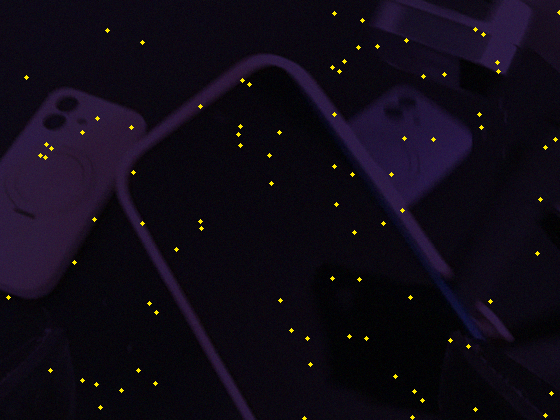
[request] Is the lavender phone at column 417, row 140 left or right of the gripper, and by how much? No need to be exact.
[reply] Right 12 cm.
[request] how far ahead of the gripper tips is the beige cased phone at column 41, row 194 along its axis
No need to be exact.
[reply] 25 cm.
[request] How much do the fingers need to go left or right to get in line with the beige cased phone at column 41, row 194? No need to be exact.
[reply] Left 14 cm.
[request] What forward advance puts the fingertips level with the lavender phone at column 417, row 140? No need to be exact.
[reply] 32 cm.
